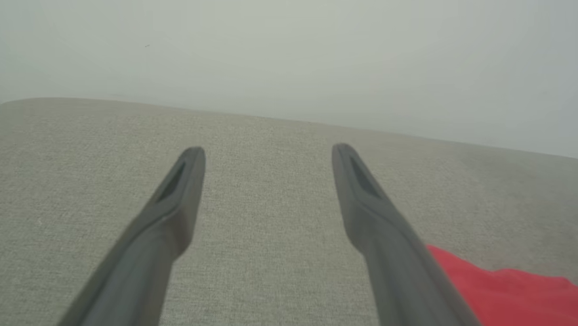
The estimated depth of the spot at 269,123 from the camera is nineteen inches.
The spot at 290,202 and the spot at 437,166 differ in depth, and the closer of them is the spot at 290,202.
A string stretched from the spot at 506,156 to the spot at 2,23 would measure thirty-seven inches.
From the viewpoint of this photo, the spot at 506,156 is twenty-one inches away.
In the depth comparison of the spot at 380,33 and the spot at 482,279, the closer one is the spot at 482,279.
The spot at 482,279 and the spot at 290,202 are seven inches apart.
